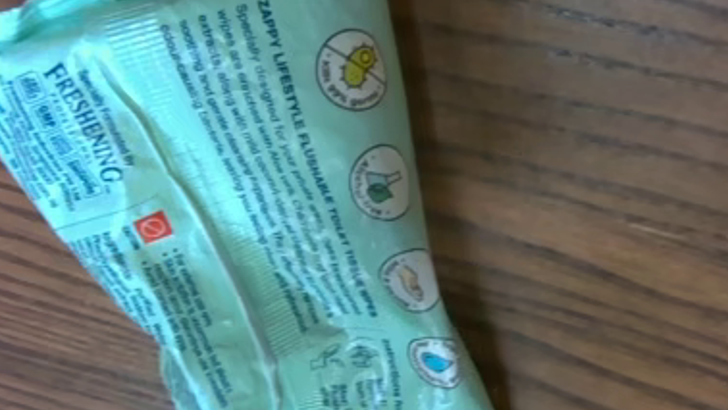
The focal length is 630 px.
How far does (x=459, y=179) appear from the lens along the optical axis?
0.440 ft

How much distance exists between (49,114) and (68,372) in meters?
0.085

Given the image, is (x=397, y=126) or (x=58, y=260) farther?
(x=58, y=260)

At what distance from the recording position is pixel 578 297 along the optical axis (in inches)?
5.42

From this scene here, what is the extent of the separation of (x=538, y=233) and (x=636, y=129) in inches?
1.17

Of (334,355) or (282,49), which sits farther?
(334,355)

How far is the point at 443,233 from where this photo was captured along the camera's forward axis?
138mm

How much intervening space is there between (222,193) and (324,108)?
2.3cm

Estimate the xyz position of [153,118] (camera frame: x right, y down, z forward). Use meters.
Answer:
(-0.033, -0.014, 0.102)

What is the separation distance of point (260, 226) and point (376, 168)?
0.88 inches

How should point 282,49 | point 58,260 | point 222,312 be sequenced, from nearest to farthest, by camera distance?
point 282,49 → point 222,312 → point 58,260

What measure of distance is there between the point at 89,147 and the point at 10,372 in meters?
0.091

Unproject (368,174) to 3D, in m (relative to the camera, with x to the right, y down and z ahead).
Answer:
(0.001, -0.005, 0.106)

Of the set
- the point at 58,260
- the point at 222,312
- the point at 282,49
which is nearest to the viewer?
the point at 282,49

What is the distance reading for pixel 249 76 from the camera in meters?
0.098

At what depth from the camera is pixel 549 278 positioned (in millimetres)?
137

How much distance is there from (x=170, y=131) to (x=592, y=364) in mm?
105

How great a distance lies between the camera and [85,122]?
10.4cm

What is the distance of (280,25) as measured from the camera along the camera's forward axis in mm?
97

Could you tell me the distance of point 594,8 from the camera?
121 millimetres

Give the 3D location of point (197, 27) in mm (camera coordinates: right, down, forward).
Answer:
(-24, -26, 96)

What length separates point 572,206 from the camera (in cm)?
13.2
